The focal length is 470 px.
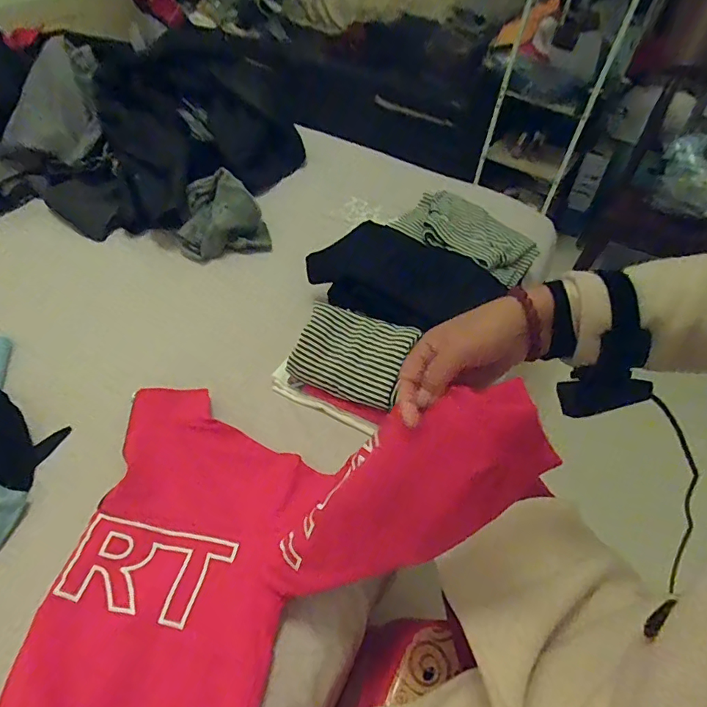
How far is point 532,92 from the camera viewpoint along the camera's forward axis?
1.751 m

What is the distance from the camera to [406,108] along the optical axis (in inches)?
77.53

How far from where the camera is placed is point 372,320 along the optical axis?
72.2 centimetres

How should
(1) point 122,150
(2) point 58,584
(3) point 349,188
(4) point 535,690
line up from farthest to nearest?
1. (3) point 349,188
2. (1) point 122,150
3. (2) point 58,584
4. (4) point 535,690

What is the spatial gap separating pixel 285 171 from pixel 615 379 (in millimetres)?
961

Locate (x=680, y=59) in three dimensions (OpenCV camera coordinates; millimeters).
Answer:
(1392, -1252, 1986)

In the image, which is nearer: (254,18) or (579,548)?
(579,548)

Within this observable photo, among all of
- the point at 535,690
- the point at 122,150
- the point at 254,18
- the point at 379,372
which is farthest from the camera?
the point at 254,18

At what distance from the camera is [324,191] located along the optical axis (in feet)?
3.742

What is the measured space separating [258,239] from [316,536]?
0.640 meters

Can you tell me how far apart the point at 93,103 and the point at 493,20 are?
1.376 meters

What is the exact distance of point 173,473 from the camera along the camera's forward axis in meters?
0.622

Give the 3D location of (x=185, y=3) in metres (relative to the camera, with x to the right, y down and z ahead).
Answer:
(-0.688, -1.431, 1.908)

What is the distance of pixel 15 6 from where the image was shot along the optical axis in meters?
2.049

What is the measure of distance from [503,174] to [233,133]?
1.228 metres

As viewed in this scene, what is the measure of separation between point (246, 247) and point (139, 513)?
53.1 centimetres

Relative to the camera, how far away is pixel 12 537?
0.572m

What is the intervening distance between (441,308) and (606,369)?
40.2cm

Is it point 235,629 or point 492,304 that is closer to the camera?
point 492,304

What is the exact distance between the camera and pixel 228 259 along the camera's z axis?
92.2 centimetres

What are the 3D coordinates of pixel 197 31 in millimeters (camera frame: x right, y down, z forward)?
(-634, -1312, 1901)

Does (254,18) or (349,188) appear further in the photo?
(254,18)

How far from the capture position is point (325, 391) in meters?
0.713
